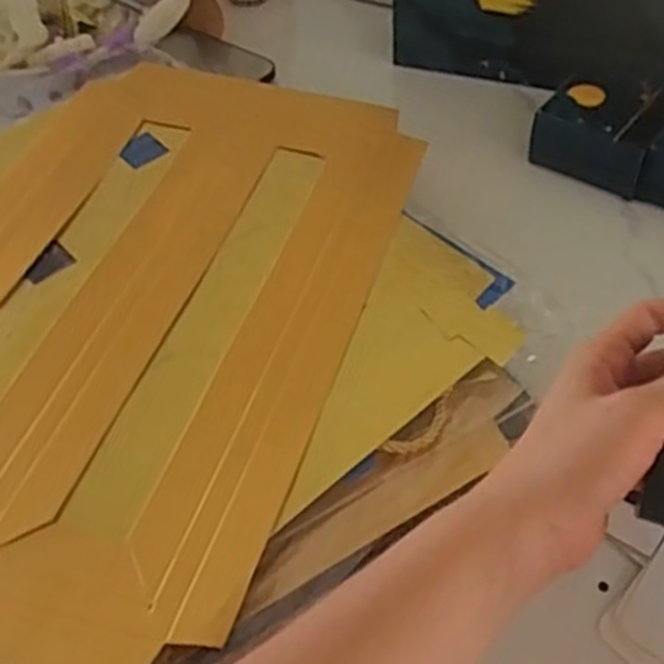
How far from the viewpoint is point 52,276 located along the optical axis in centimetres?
50.5

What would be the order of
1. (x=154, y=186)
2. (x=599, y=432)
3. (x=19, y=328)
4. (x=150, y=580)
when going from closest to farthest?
(x=599, y=432)
(x=150, y=580)
(x=19, y=328)
(x=154, y=186)

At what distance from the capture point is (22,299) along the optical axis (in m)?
0.492

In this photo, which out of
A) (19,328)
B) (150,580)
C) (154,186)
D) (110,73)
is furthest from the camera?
(110,73)

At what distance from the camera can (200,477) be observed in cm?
41.3

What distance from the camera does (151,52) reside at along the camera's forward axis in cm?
64.1

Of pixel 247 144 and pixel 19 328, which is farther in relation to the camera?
pixel 247 144

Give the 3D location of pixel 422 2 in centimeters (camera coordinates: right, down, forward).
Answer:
(7.2, -26.4, 65.6)

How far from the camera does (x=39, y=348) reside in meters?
0.468

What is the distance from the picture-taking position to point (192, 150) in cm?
56.6

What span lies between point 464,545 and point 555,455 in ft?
0.163

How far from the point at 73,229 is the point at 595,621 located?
369 mm

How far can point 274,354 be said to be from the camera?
459 mm

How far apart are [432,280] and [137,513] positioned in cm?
20.3

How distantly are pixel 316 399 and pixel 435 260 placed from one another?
117mm

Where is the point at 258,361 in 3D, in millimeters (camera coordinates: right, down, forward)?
(-38, 15, 455)

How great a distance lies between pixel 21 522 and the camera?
1.339 ft

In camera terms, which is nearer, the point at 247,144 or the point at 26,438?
the point at 26,438

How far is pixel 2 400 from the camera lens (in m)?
0.448

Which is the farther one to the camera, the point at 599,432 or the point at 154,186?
the point at 154,186

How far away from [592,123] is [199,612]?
0.406 meters

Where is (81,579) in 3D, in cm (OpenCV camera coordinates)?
(-10.9, 10.8, 38.6)

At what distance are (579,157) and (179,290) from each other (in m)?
0.293
